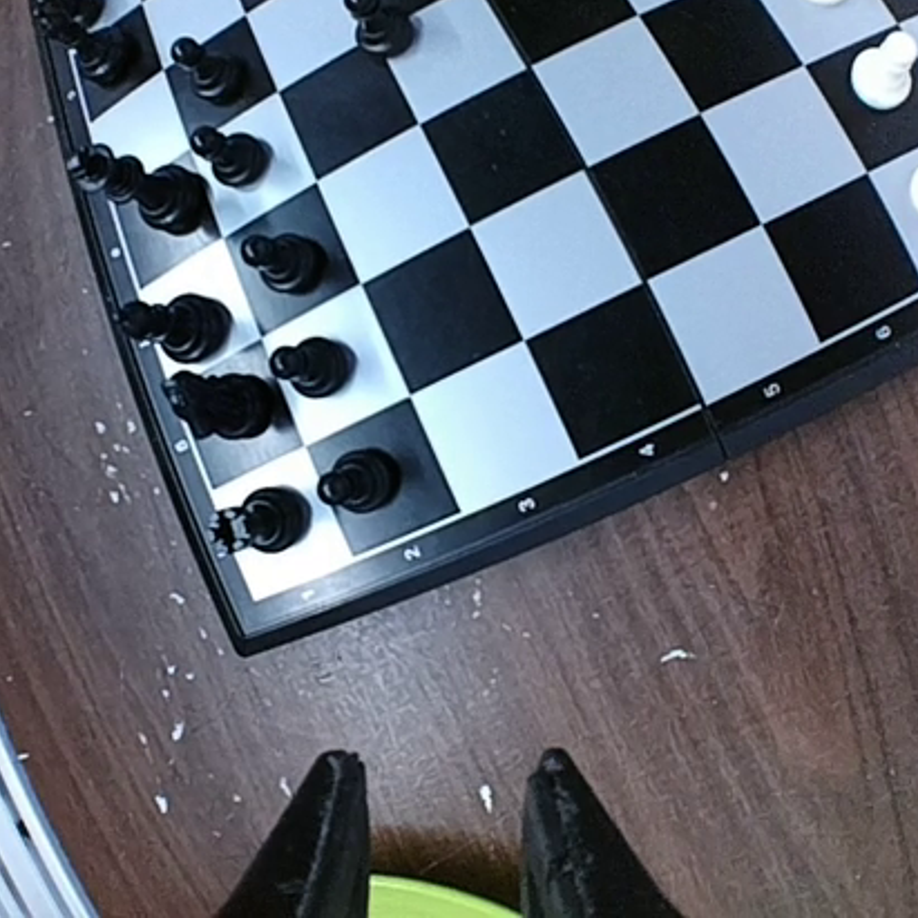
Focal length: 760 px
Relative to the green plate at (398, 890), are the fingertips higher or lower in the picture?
higher
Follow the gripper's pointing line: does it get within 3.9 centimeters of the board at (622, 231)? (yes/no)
no
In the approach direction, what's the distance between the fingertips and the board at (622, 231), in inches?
4.5 inches
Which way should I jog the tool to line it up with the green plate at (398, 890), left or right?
left
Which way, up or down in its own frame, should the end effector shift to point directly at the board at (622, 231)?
up
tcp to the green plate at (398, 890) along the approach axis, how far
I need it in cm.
4.7 centimeters
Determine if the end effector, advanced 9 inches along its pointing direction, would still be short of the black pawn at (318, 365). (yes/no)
no
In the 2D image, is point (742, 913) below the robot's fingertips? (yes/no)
yes
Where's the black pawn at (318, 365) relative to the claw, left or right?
left
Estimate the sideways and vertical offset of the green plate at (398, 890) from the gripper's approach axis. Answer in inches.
left by 0.4 inches / down by 4.8 inches
